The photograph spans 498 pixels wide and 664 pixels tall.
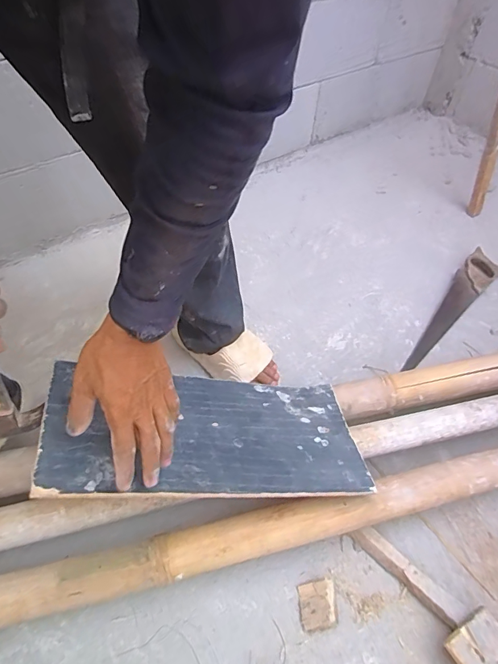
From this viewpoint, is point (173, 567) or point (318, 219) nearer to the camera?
point (173, 567)

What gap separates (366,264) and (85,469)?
2.923ft

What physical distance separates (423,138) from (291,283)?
0.913 meters

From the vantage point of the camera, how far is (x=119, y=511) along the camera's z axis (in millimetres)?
611

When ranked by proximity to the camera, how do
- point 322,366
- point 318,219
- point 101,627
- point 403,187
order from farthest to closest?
point 403,187, point 318,219, point 322,366, point 101,627

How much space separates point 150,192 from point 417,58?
1658 mm

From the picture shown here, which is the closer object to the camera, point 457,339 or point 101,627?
point 101,627

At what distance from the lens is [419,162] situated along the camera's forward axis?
4.731 feet

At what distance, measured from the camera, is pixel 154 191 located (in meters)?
0.315

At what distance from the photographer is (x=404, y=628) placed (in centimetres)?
61.6

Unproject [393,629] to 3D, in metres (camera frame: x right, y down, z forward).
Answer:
(0.215, 0.442, 0.616)

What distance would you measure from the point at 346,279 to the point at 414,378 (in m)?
0.401

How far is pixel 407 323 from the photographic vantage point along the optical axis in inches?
38.56

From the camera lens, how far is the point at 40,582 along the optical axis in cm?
53.8

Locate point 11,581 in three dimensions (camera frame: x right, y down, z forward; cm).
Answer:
(-31.4, 32.9, 54.5)

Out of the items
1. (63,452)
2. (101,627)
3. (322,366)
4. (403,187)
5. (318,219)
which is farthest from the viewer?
(403,187)

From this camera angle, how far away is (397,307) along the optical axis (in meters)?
1.012

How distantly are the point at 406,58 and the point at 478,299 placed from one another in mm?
913

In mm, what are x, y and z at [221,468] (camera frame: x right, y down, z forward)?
(-36, 179, 544)

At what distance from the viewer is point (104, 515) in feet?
1.986

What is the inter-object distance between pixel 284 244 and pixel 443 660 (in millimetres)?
907

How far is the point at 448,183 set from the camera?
136.3 cm

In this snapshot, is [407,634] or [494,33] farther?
[494,33]
